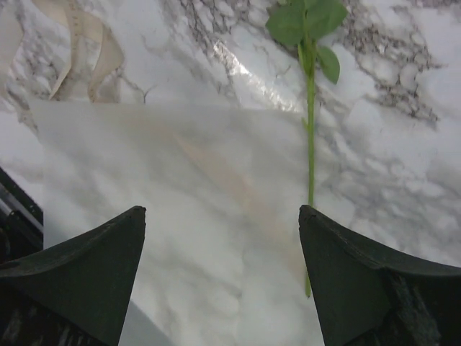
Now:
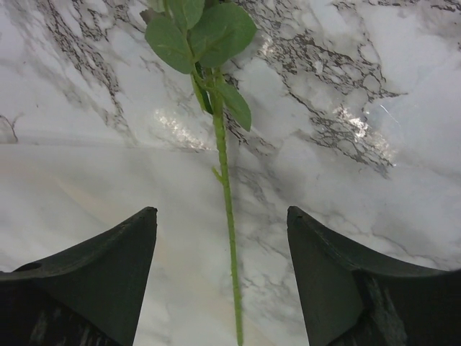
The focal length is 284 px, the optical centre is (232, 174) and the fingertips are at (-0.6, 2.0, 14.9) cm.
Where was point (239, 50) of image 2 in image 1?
[331, 30]
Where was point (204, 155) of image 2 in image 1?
[292, 115]
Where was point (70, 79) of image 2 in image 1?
[198, 60]
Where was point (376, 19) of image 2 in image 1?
[422, 17]
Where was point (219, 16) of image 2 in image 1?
[323, 4]
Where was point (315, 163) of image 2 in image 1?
[378, 119]
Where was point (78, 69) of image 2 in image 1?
[205, 53]
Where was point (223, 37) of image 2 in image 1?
[324, 19]
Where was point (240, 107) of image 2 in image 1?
[332, 64]
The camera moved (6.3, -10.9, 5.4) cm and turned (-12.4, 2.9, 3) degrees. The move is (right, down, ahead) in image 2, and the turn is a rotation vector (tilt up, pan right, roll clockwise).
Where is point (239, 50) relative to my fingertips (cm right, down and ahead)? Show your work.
In image 1: (331, 30)
Lens distortion: small
Without the rotation = (331, 30) rotated by (12.4, -2.9, -3) degrees = (318, -60)
Disparity in y = -60 − 50 = -110 px
Pixels from centre = -60 − 174 = -234 px
Depth = (focal length × move down − pixels from centre × move ahead) / disparity = (284 × (-10.9) − (-234) × 5.4) / (-110) = (-3095.6 − (-1263.6)) / (-110) = -1832 / (-110) = 16.7 cm
Right of the camera = (x − centre x) × depth / focal length = (239 − 232) × 16.7 / 284 = 0.4 cm
Down from the camera = (y − centre y) × depth / focal length = (50 − 174) × 16.7 / 284 = -7.3 cm
Offset = (right, down, depth) − fingertips = (0.4, -7.3, 16.7) − (-0.6, 2.0, 14.9) = (1.0, -9.3, 1.8) cm
Would the fingertips close on that exact spot? no
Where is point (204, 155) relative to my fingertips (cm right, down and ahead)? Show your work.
In image 1: (292, 115)
Lens distortion: small
Without the rotation = (292, 115) rotated by (12.4, -2.9, -3) degrees = (276, 45)
Disparity in y = 45 − 155 = -110 px
Pixels from centre = 45 − 174 = -129 px
Depth = (focal length × move down − pixels from centre × move ahead) / disparity = (284 × (-10.9) − (-129) × 5.4) / (-110) = (-3095.6 − (-696.6)) / (-110) = -2399 / (-110) = 21.8 cm
Right of the camera = (x − centre x) × depth / focal length = (204 − 232) × 21.8 / 284 = -2.1 cm
Down from the camera = (y − centre y) × depth / focal length = (155 − 174) × 21.8 / 284 = -1.5 cm
Offset = (right, down, depth) − fingertips = (-2.1, -1.5, 21.8) − (-0.6, 2.0, 14.9) = (-1.5, -3.5, 6.9) cm
Would the fingertips close on that exact spot? no
